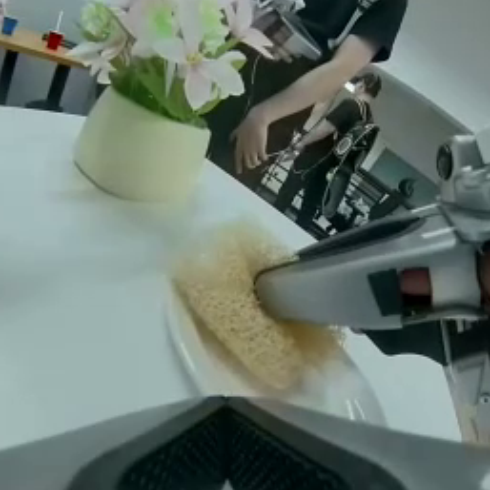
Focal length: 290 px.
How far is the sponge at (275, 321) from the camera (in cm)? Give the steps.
Physical size: about 9.7 cm
Endpoints: (201, 240), (317, 367)
Size in pixels = sqrt((317 - 201)^2 + (367 - 240)^2) = 172 px
Depth = focal length * physical size / size in pixels = 290 * 9.7 / 172 = 16.4 cm
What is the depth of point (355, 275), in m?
0.11
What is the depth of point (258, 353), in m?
0.15
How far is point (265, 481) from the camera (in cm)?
7.4
